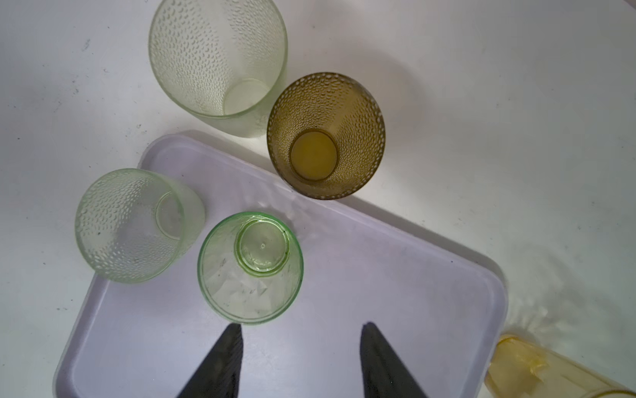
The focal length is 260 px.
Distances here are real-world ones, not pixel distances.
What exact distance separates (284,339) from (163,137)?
0.218 m

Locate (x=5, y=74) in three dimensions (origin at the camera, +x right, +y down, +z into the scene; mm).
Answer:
(-306, -114, 229)

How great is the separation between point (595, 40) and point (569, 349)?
1.008 ft

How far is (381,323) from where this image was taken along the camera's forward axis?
10.60 inches

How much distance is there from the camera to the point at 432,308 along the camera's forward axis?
274 mm

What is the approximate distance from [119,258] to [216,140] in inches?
4.92

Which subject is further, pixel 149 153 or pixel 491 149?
pixel 491 149

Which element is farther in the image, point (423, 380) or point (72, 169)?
point (423, 380)

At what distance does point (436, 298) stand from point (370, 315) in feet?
0.228

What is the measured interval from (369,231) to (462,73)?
0.597 feet

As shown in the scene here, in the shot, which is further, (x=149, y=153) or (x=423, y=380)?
(x=423, y=380)

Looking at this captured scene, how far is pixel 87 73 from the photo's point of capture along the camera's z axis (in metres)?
0.236

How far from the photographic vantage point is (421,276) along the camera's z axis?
272 millimetres

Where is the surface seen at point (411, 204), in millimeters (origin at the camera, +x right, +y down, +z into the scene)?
(95, 5, 271)

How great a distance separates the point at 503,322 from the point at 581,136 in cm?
20.1

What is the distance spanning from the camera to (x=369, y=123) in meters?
0.180

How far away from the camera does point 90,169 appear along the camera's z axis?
240 millimetres

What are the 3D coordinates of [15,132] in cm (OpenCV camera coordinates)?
(-29.6, -6.1, 23.1)

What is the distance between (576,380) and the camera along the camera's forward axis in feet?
0.682

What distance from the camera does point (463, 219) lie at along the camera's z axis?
10.92 inches

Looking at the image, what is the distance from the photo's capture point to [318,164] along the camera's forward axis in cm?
25.8
